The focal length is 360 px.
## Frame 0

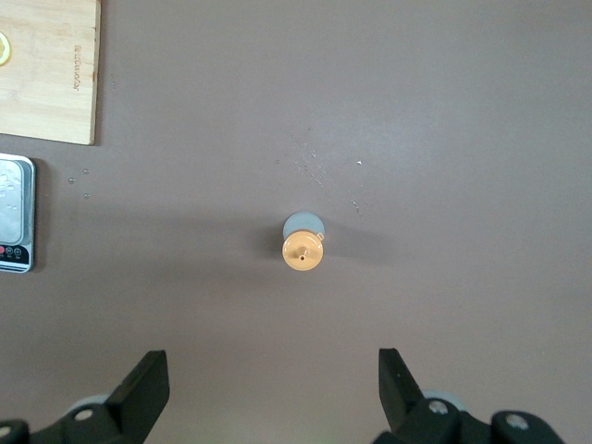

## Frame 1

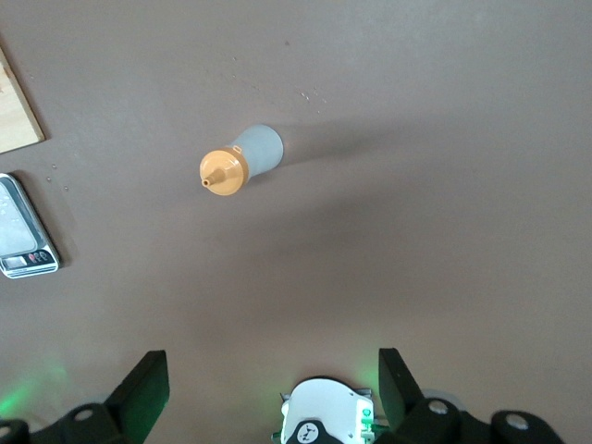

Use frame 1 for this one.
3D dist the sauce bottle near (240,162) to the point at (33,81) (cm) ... 44.5
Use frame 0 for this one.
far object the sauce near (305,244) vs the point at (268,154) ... point at (268,154)
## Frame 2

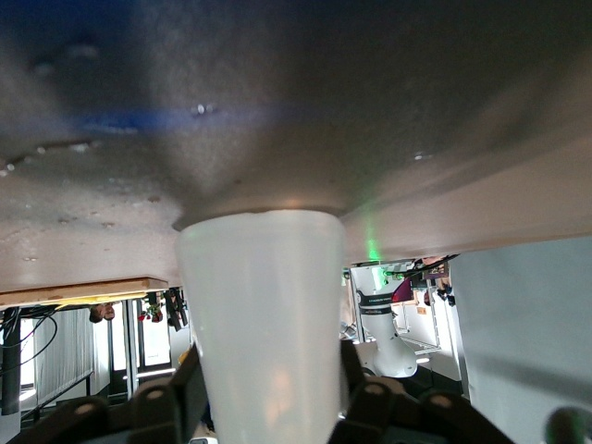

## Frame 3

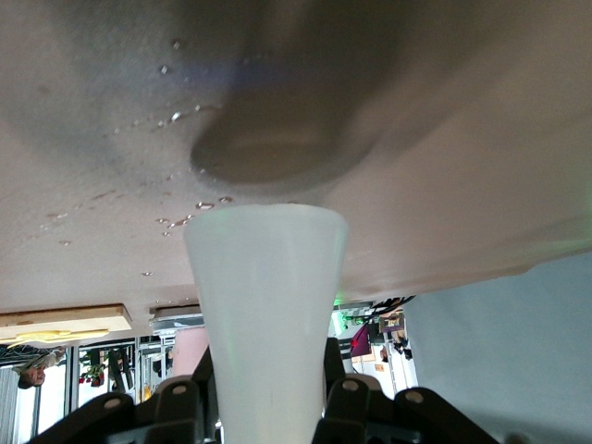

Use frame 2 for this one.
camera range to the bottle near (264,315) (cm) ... 11.2
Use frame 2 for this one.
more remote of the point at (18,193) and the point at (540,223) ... point at (540,223)
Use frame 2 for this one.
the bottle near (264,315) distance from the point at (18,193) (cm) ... 7.0
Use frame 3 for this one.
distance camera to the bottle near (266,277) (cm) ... 12.2
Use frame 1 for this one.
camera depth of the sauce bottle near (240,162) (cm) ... 40.1
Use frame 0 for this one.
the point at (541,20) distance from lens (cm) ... 56.6
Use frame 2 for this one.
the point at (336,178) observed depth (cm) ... 8.7
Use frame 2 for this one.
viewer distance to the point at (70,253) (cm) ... 16.8
